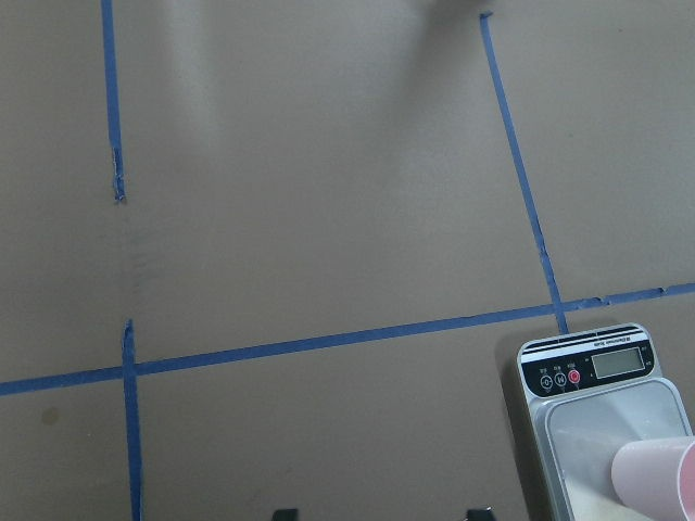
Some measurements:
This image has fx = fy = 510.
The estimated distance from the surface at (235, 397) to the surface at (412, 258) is 0.20 metres.
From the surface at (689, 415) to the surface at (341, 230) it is 0.39 metres.
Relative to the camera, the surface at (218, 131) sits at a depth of 0.48 metres.
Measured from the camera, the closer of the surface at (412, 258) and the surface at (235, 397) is the surface at (235, 397).
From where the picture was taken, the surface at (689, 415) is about 0.50 metres away.
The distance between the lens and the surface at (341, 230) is 0.48 metres.
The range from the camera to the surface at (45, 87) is 0.46 metres.
